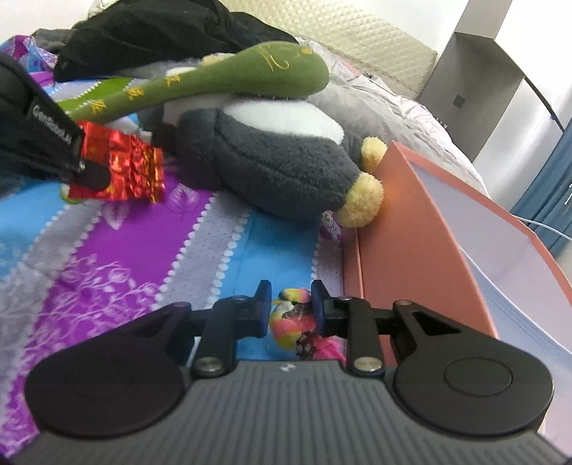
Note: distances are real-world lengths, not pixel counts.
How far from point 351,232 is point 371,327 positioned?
0.680 feet

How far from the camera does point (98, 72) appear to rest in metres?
0.358

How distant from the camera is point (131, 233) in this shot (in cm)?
19.4

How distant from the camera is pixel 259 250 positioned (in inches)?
9.54

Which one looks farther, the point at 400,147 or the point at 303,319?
the point at 400,147

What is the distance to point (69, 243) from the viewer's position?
0.527 feet

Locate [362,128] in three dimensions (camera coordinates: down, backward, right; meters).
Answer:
(-0.202, -0.489, 0.149)

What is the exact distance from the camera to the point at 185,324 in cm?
8.2

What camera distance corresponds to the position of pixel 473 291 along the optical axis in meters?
0.098

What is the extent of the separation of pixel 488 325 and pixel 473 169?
1050 millimetres

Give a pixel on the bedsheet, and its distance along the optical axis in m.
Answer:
(113, 251), 0.175 m

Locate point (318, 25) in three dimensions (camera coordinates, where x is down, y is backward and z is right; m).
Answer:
(-1.293, -1.328, 0.201)

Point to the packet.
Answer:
(125, 170)

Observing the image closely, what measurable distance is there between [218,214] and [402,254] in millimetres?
166

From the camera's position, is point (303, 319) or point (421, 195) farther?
point (421, 195)

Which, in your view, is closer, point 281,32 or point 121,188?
point 121,188

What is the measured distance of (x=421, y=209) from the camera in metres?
0.166

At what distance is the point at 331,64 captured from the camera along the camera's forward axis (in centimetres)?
85.2

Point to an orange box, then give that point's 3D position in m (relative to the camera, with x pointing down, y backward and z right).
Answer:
[423,222], at (-0.006, -0.158, 0.088)

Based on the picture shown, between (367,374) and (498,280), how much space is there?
0.446 metres
